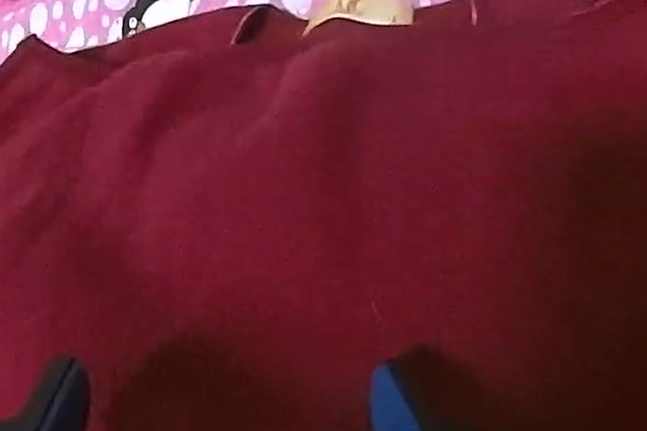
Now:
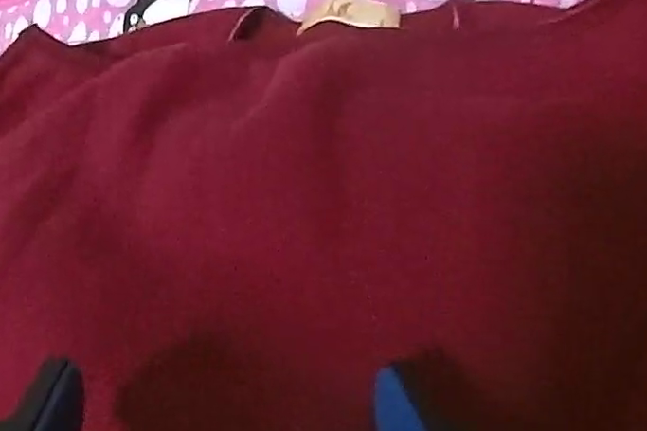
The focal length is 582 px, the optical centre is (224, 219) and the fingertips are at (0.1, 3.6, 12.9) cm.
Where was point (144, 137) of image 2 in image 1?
[146, 145]
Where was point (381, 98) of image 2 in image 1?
[391, 97]
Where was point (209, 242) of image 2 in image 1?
[213, 249]
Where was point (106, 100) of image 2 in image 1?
[106, 109]
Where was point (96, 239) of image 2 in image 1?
[97, 247]
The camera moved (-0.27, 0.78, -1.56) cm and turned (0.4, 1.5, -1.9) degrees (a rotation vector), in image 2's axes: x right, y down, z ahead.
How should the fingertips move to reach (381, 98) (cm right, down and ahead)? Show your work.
Match in image 1: (391, 97)
Lens distortion: small
Without the rotation = (391, 97) rotated by (-0.4, -1.5, 1.9) degrees = (378, 107)
Parallax in y = 107 - 98 = 9 px, too small to triangulate
Depth ≈ 17.8 cm
Right of the camera ≈ 5.0 cm
Down from the camera ≈ -3.8 cm
Offset = (right, down, depth) - fingertips = (5.0, -3.8, 17.8) - (0.1, 3.6, 12.9) = (4.9, -7.4, 4.9) cm
Between the fingers? no
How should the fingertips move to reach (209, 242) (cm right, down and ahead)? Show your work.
Match in image 1: (213, 249)
Lens distortion: small
Without the rotation = (213, 249) rotated by (-0.4, -1.5, 1.9) degrees = (197, 252)
Parallax in x = 197 - 209 = -12 px
Pixels from centre = 197 - 224 = -27 px
Depth = (focal length * move right - pixels from centre * move ahead) / parallax = (582 * (-0.27) - (-27) * (-1.56)) / (-12) = (-157.14 - 42.12) / (-12) = -199.26 / (-12) = 16.6 cm
Right of the camera = (x - centre x) * depth / focal length = (209 - 224) * 16.6 / 582 = -0.4 cm
Down from the camera = (y - centre y) * depth / focal length = (242 - 219) * 16.6 / 582 = 0.7 cm
Offset = (right, down, depth) - fingertips = (-0.4, 0.7, 16.6) - (0.1, 3.6, 12.9) = (-0.5, -2.9, 3.7) cm
Between the fingers? no
